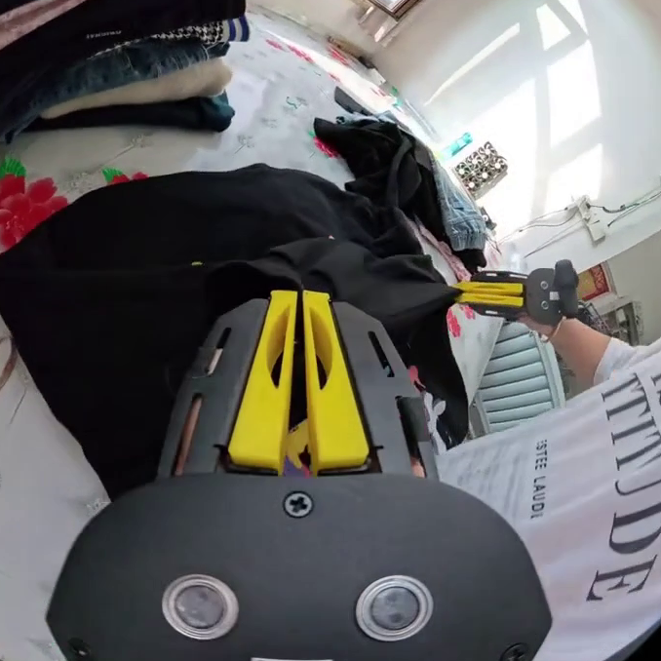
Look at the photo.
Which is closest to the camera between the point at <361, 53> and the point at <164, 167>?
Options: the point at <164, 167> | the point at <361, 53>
the point at <164, 167>
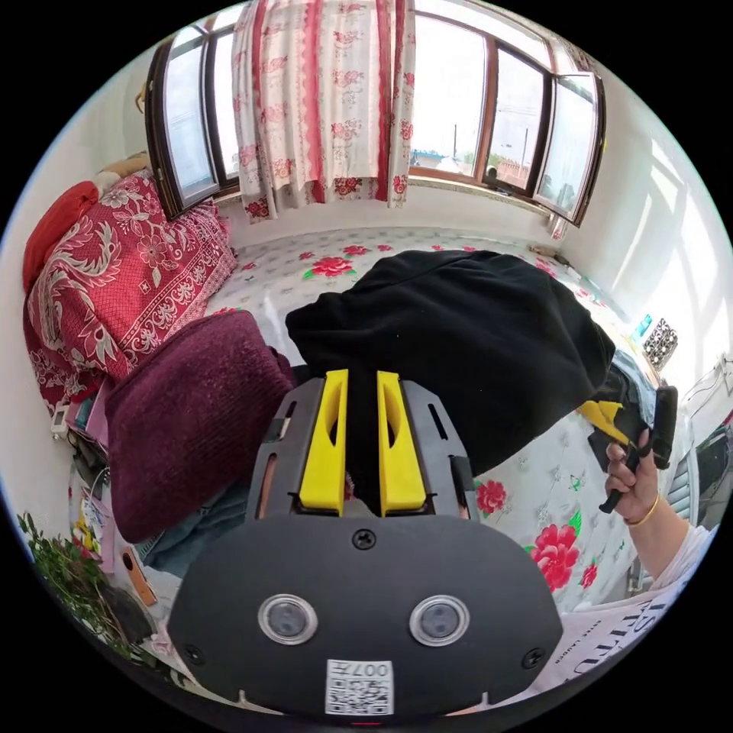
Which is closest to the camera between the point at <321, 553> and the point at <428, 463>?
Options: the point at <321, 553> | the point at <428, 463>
the point at <321, 553>
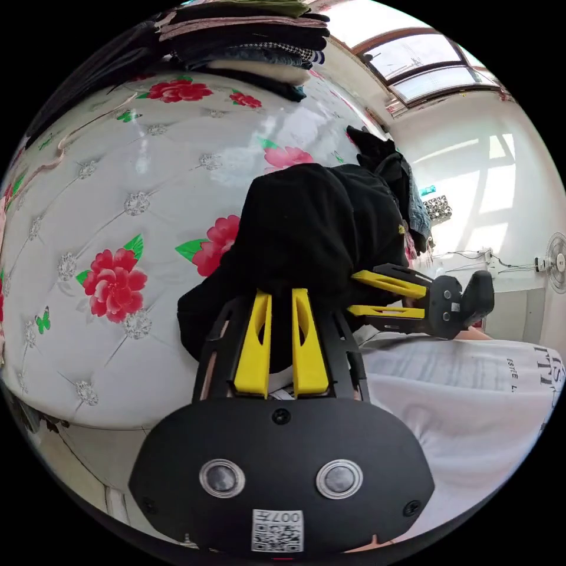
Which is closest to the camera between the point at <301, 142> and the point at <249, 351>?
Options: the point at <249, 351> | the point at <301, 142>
the point at <249, 351>
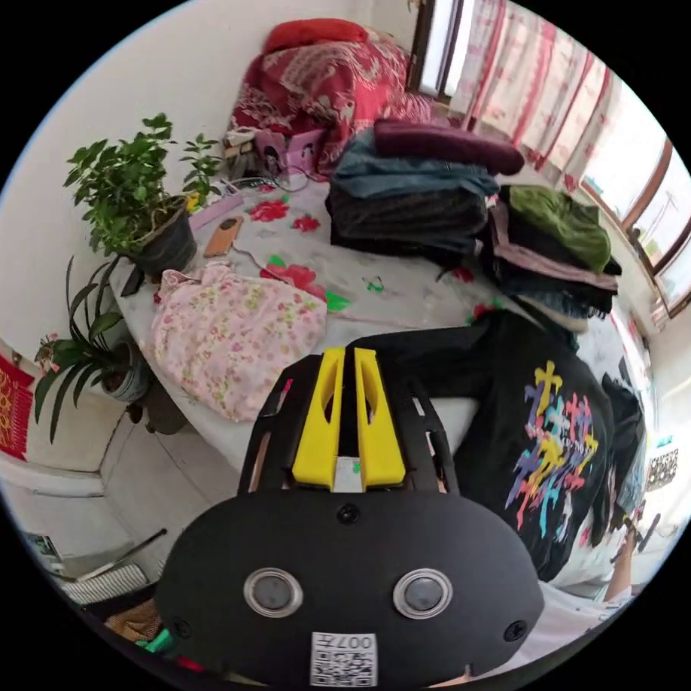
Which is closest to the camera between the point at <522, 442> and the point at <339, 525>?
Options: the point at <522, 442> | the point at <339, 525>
the point at <339, 525>
